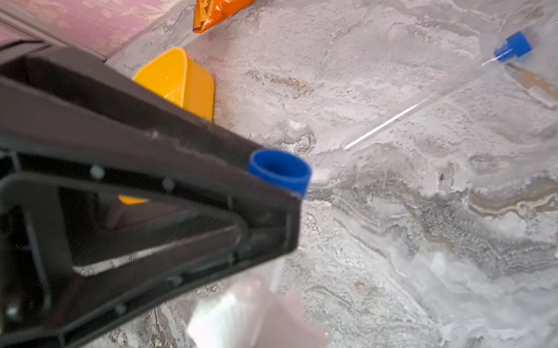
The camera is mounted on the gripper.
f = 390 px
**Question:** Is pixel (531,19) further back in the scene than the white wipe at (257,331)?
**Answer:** Yes.

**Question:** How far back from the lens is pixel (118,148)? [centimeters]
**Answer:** Around 7.8 cm.

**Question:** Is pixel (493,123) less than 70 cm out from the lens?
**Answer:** Yes.

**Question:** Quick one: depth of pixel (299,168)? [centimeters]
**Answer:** It's roughly 10.4 cm from the lens.

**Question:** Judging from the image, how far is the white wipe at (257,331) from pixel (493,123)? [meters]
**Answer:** It's about 0.293 m.

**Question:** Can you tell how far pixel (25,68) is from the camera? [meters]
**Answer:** Pixel (25,68) sits about 0.095 m away.

